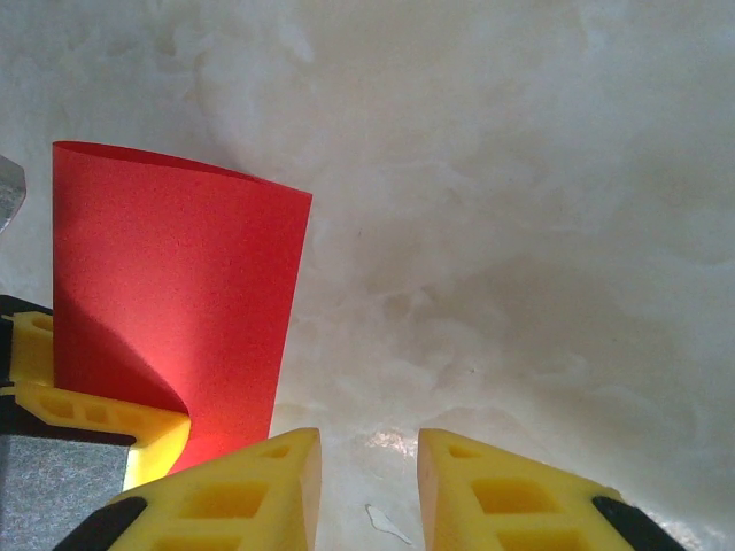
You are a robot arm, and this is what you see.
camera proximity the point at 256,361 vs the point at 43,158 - The point at 256,361.
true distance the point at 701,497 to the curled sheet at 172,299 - 137 mm.
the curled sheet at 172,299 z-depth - 131 mm.
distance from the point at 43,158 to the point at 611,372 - 284 mm.
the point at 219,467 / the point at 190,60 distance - 152 mm.
